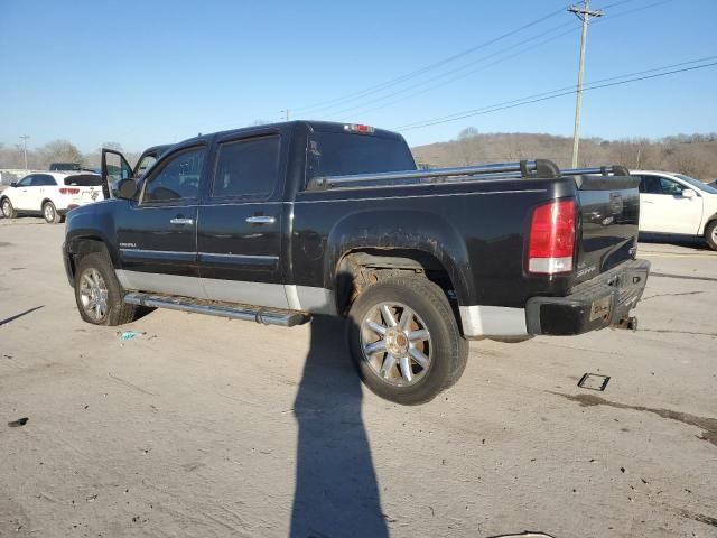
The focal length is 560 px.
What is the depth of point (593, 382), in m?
4.293
